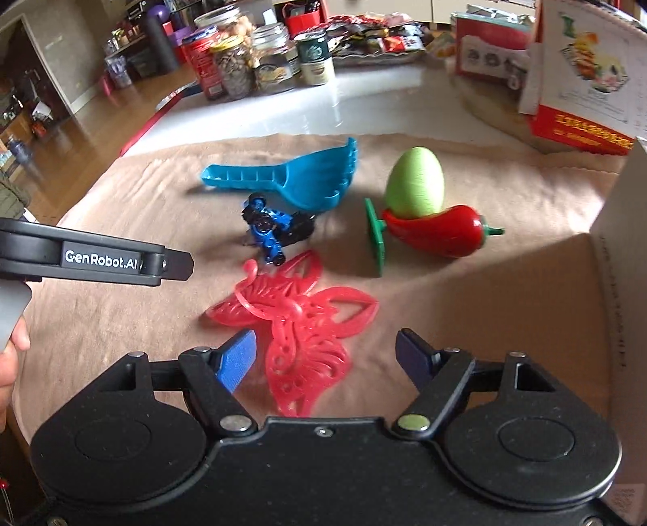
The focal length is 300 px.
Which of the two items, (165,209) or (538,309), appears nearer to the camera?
(538,309)

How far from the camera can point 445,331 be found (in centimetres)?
20.2

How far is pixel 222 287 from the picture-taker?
0.853 feet

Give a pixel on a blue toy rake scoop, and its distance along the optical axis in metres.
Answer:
(291, 178), 0.322 metres

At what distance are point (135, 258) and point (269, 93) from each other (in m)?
0.473

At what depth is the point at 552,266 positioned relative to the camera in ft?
0.682

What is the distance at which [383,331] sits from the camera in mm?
211

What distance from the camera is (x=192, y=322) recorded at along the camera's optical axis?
24.5 centimetres

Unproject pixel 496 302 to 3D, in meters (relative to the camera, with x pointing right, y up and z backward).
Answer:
(0.130, -0.030, -0.204)

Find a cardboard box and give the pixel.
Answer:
(619, 251)

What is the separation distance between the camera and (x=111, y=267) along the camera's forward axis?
114 mm

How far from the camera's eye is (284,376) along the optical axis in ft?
0.633

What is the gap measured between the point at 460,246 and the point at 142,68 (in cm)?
351.0

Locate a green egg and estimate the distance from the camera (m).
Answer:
[415, 182], 0.227 m

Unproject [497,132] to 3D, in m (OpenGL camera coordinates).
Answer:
(0.225, 0.173, -0.324)

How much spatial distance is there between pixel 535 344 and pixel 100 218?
1.855 feet

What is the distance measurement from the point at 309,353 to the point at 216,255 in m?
0.144

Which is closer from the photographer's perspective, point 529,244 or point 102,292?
point 529,244

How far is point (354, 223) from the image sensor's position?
10.62 inches

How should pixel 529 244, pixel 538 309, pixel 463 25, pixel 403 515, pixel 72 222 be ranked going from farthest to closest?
1. pixel 72 222
2. pixel 463 25
3. pixel 529 244
4. pixel 538 309
5. pixel 403 515

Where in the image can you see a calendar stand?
(582, 81)

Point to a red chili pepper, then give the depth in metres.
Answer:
[441, 235], 0.215 metres

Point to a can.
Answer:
(315, 59)
